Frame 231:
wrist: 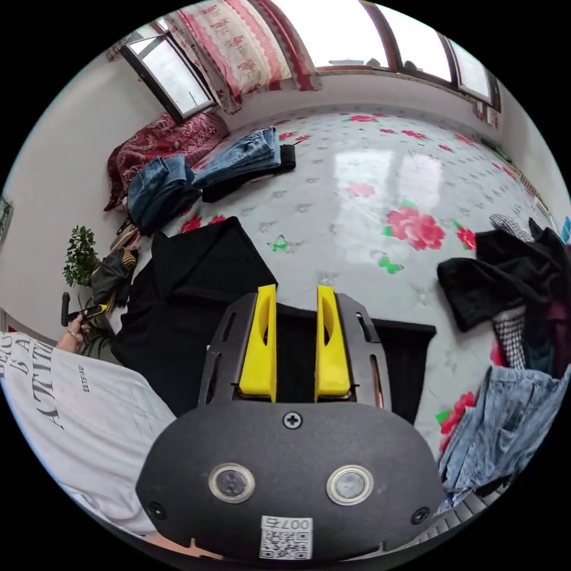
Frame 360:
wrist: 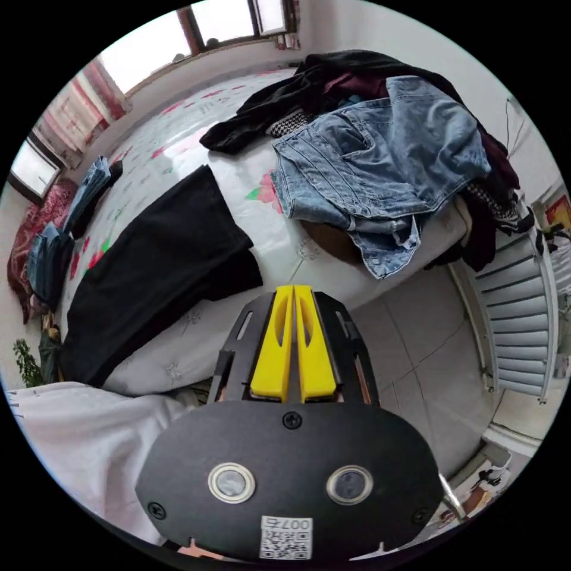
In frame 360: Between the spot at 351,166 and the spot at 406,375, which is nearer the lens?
The spot at 351,166.

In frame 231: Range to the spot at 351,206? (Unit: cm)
Approximately 33.0 centimeters.

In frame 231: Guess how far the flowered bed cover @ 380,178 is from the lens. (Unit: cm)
Approximately 34.4 centimeters.

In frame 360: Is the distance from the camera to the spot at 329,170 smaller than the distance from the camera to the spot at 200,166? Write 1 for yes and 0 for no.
1

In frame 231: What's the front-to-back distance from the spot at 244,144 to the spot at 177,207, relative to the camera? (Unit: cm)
Approximately 16.2 centimeters.

